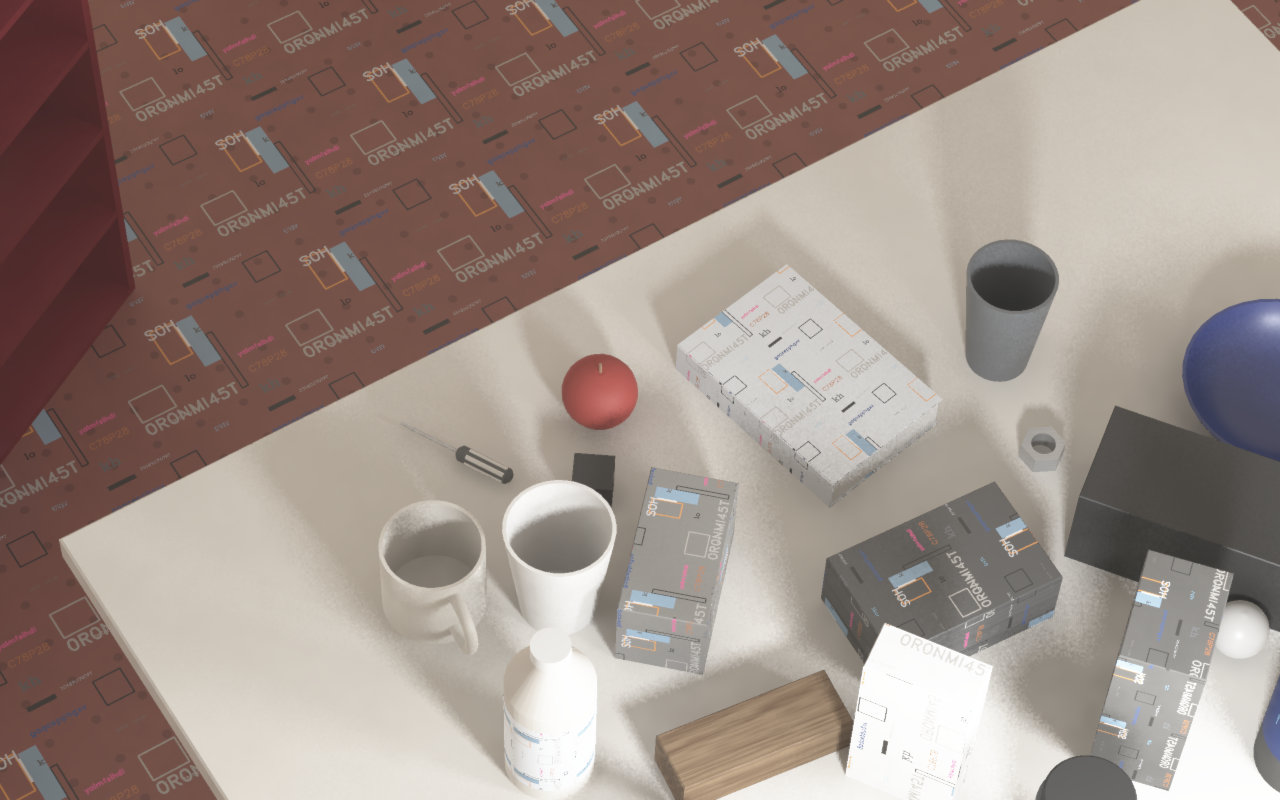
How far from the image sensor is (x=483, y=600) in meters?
2.607

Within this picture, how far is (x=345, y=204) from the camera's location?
3729 mm

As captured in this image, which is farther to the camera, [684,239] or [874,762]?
[684,239]

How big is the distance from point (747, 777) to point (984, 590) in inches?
9.27

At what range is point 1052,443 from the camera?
2.718 meters

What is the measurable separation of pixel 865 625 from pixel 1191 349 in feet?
1.285

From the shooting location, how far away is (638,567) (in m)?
2.563

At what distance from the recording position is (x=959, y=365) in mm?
2771

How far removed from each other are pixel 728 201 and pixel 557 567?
3.847 feet

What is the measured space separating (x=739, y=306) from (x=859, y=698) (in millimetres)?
432

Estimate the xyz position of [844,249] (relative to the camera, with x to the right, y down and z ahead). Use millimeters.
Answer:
(173, -128, 2836)

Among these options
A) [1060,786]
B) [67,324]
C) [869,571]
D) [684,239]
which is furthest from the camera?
[67,324]

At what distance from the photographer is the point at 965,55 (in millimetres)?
3877

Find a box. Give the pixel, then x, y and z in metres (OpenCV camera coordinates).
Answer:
(676, 571), at (0.028, 0.131, 2.562)

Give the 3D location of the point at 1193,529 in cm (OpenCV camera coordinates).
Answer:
(42.7, 10.0, 258.0)

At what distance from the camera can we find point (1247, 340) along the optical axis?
277.6 cm

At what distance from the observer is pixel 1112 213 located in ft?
9.400

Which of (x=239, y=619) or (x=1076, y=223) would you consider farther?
(x=1076, y=223)
